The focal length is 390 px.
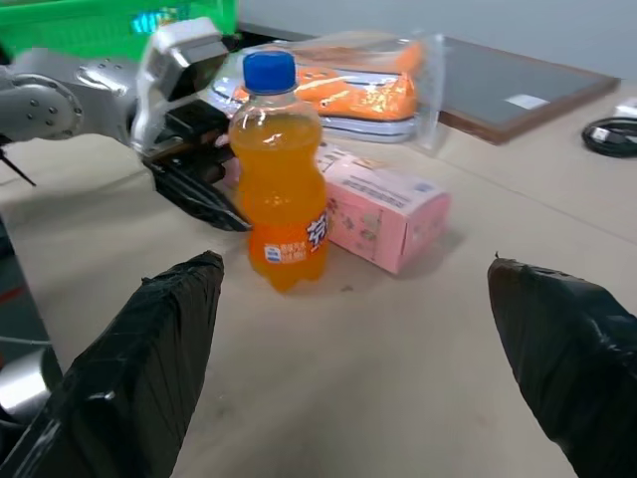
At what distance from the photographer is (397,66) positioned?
1.543ft

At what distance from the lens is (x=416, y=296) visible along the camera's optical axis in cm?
27.1

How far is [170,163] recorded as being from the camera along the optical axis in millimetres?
286

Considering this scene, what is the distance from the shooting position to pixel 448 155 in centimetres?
42.3

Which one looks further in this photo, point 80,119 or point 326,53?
point 326,53

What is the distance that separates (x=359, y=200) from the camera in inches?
11.04

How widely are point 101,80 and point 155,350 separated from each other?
318 mm

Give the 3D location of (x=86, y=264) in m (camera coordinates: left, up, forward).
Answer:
(0.186, -0.021, 0.317)

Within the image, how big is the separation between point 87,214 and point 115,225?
0.04 meters

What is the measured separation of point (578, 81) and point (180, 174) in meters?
0.56

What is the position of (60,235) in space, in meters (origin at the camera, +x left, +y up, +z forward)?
(0.228, 0.002, 0.348)

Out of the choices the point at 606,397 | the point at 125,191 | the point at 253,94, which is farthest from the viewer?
the point at 125,191

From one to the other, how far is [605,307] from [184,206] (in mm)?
262

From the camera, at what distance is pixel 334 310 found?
26.6 centimetres

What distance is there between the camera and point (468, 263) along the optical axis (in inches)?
11.50

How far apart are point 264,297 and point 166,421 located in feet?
0.69

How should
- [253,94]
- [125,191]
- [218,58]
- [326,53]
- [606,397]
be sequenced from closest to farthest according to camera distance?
1. [606,397]
2. [253,94]
3. [218,58]
4. [125,191]
5. [326,53]

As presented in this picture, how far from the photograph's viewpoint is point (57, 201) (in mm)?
390

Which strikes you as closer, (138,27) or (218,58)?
(218,58)

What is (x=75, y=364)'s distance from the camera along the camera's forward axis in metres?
0.06

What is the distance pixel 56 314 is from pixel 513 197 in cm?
38.7

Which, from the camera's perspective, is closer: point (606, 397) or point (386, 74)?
point (606, 397)

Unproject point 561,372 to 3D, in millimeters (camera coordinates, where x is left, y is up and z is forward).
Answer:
(-45, -24, 70)
